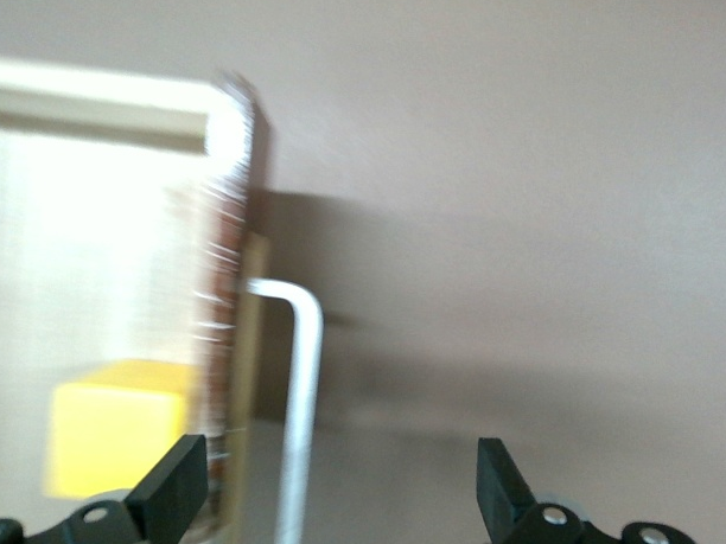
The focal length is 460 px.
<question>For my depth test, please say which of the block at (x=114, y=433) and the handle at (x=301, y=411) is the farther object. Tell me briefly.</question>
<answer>The handle is more distant.</answer>
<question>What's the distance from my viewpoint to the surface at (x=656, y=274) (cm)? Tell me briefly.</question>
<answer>Somewhere near 35.6 centimeters.</answer>
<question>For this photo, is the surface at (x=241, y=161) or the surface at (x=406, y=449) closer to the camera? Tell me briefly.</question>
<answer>I'd say the surface at (x=241, y=161).</answer>
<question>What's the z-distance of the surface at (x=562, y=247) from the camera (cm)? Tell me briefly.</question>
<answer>Somewhere near 35.7 centimeters.</answer>
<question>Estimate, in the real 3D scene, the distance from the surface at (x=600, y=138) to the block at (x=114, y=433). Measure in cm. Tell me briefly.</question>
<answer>Around 37.3 centimeters.</answer>
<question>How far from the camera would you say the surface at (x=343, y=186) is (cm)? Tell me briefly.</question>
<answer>Approximately 35.9 centimeters.</answer>
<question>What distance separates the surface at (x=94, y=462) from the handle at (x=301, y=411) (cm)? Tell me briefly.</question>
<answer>Straight line: 9.5 centimeters.</answer>
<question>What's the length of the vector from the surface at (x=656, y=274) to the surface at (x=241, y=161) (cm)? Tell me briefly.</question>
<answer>Roughly 33.2 centimeters.</answer>
